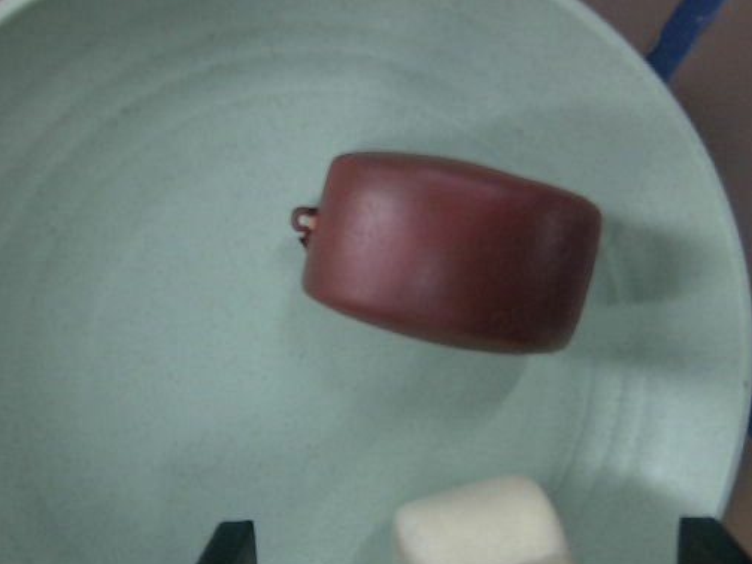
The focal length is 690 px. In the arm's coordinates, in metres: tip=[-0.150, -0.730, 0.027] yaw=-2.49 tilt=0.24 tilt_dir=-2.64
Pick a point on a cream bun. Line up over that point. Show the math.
Cream bun: at (491, 560)
Where the gripper would land: (461, 535)
Offset right in the image: about -0.001 m
Offset up in the image: about 0.006 m, ignoring height (the point only appears below the landing spot because of the viewpoint)
Image right, in the arm's axes = (cos(yaw), sin(yaw)) = (cos(-2.49), sin(-2.49)) = (-0.795, -0.606)
Image up, in the arm's axes = (-sin(yaw), cos(yaw)) = (0.606, -0.795)
Move = offset right * image right + offset up * image up = -0.001 * (-0.795, -0.606) + 0.006 * (0.606, -0.795) = (0.004, -0.004) m
New position = tip + move = (-0.150, -0.730) + (0.004, -0.004) = (-0.146, -0.734) m
Distance to move = sqrt(0.004^2 + (-0.004)^2) = 0.006 m
Lined up already (within 0.02 m)? 0.006 < 0.02, so yes
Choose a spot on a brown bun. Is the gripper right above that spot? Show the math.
Brown bun: at (449, 251)
Where the gripper would land: (461, 535)
Offset right in the image: about -0.009 m
Offset up in the image: about 0.069 m
Image right, in the arm's axes = (cos(yaw), sin(yaw)) = (cos(-2.49), sin(-2.49)) = (-0.795, -0.606)
Image up, in the arm's axes = (-sin(yaw), cos(yaw)) = (0.606, -0.795)
Move = offset right * image right + offset up * image up = -0.009 * (-0.795, -0.606) + 0.069 * (0.606, -0.795) = (0.049, -0.049) m
New position = tip + move = (-0.150, -0.730) + (0.049, -0.049) = (-0.101, -0.779) m
Distance to move = sqrt(0.049^2 + (-0.049)^2) = 0.069 m
Lined up (within 0.02 m)? 0.069 >= 0.02, so no
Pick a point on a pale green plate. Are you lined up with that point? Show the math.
Pale green plate: at (93, 375)
Where the gripper would land: (461, 535)
Offset right in the image: about -0.080 m
Offset up in the image: about 0.041 m
Image right, in the arm's axes = (cos(yaw), sin(yaw)) = (cos(-2.49), sin(-2.49)) = (-0.795, -0.606)
Image up, in the arm's axes = (-sin(yaw), cos(yaw)) = (0.606, -0.795)
Move = offset right * image right + offset up * image up = -0.080 * (-0.795, -0.606) + 0.041 * (0.606, -0.795) = (0.088, 0.016) m
New position = tip + move = (-0.150, -0.730) + (0.088, 0.016) = (-0.062, -0.714) m
Distance to move = sqrt(0.088^2 + 0.016^2) = 0.089 m
Lined up (within 0.02 m)? 0.089 >= 0.02, so no
